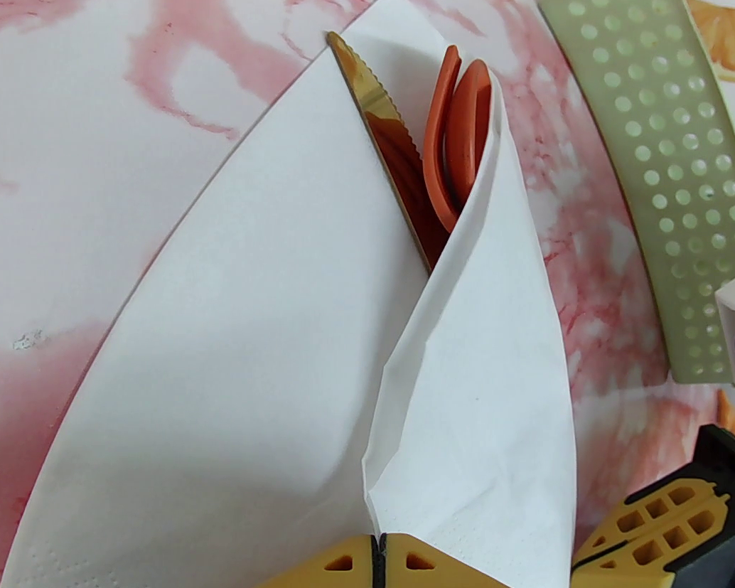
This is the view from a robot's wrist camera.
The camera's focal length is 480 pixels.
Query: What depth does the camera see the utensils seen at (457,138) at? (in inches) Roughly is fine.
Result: 4
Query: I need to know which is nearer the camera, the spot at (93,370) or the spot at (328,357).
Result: spot at (93,370)
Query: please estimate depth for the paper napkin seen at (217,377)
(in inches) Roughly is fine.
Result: 3
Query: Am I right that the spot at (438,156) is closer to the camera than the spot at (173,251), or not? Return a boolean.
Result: False
